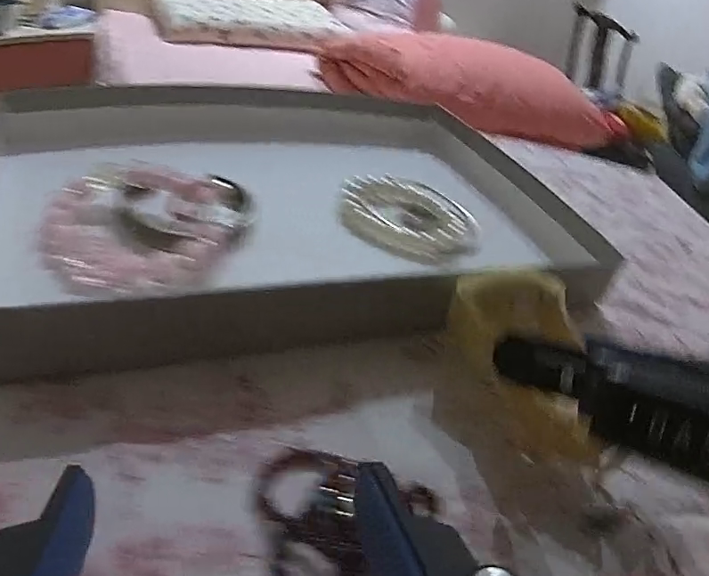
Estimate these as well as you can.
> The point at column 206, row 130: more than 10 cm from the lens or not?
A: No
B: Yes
B
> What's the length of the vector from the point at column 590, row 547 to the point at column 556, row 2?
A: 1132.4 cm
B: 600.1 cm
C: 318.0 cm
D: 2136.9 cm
C
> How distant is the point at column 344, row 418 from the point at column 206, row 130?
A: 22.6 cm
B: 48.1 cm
A
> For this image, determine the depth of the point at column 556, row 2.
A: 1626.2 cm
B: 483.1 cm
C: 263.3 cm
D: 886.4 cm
C
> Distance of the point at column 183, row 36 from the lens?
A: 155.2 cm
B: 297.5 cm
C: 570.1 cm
A
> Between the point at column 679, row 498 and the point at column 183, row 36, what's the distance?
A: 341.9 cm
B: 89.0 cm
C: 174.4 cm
C
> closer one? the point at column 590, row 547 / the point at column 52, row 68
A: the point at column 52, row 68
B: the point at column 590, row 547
B
